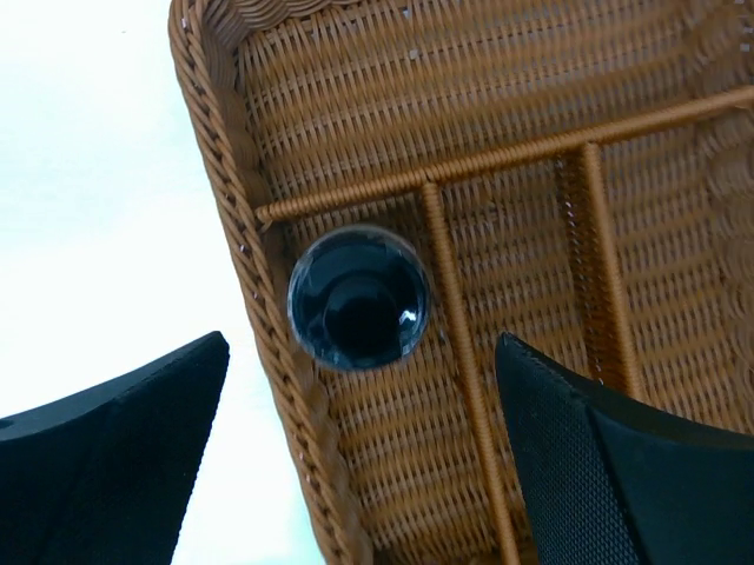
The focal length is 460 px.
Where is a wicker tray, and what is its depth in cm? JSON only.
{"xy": [354, 141], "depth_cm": 27.9}
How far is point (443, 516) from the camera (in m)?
0.314
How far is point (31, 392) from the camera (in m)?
0.309
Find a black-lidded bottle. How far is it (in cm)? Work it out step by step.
Pixel: (358, 297)
Edges: (358, 225), (358, 372)
Size in the image = 372 - 225 = 147 px
Real size ≈ 5.8 cm
Distance = focal length * real size / size in the image = 460 * 5.8 / 147 = 18.1 cm
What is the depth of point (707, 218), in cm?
28.2
